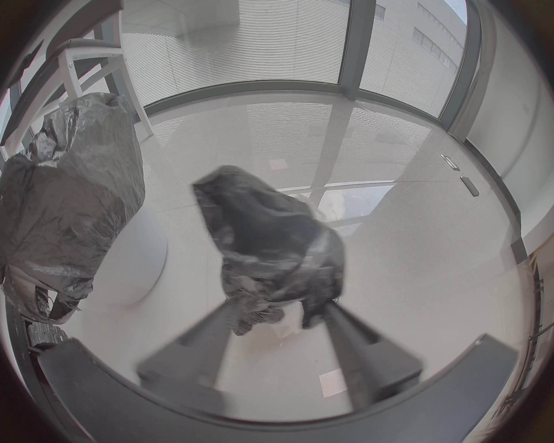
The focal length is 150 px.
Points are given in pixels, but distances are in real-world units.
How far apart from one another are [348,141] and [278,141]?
23.0 centimetres

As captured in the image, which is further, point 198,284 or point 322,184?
point 322,184

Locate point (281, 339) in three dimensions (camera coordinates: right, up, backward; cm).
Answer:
(0.6, -15.4, -16.3)

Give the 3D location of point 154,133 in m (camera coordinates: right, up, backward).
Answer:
(-0.560, 0.403, -0.495)

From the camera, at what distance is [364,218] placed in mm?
263

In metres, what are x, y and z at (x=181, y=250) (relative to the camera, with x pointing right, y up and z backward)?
(-0.165, -0.050, -0.227)

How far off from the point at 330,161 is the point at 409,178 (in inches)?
10.00

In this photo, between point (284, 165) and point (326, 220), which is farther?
point (284, 165)

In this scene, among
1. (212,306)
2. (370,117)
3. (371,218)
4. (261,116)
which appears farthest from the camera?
(370,117)

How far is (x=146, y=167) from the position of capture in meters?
0.360

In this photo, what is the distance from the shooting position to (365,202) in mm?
284

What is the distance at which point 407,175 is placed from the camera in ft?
1.140

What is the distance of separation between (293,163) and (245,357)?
38.2 cm

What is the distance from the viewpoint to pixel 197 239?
0.239 m

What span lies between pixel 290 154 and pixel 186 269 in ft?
1.139

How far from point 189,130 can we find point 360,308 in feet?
2.395

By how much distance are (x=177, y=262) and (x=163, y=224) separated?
0.314ft

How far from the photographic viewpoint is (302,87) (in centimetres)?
75.0

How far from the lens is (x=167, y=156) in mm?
381

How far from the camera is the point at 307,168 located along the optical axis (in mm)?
337

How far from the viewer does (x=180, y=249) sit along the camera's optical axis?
229mm

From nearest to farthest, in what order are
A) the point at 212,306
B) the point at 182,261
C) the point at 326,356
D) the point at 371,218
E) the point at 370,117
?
the point at 326,356 < the point at 212,306 < the point at 182,261 < the point at 371,218 < the point at 370,117

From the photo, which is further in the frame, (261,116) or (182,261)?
(261,116)
